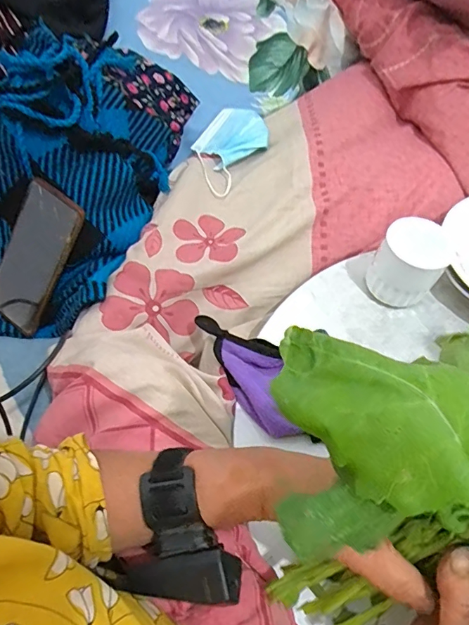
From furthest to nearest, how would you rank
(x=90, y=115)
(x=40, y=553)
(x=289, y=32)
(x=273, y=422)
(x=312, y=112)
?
(x=289, y=32) > (x=312, y=112) > (x=90, y=115) > (x=273, y=422) > (x=40, y=553)

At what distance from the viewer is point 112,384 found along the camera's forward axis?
1.247 ft

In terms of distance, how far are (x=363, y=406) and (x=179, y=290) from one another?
31.4cm

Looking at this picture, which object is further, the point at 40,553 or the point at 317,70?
the point at 317,70

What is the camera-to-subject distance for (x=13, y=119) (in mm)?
476

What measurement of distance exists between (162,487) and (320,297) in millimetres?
298

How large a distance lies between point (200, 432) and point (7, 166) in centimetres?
35.3

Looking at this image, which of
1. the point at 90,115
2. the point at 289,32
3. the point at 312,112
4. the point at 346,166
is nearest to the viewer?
the point at 90,115

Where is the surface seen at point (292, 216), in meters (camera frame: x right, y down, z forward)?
(0.063, -0.104, 0.537)

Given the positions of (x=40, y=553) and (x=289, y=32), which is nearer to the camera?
(x=40, y=553)

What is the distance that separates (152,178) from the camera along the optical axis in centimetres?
55.4

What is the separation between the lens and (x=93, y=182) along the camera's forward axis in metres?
0.507

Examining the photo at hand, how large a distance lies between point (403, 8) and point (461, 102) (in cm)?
16.5

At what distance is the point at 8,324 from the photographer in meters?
0.532

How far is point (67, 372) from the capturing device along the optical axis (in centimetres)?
39.9

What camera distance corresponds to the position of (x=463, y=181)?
578 mm

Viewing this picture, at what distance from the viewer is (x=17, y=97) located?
0.466 meters

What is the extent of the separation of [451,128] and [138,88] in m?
0.367

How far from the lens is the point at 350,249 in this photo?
54.8cm

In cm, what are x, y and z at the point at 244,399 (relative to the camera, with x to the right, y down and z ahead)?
(0.8, 8.0, 40.7)

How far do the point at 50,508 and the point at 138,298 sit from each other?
0.246m

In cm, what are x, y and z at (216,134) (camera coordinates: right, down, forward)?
(-2.6, -22.0, 61.0)
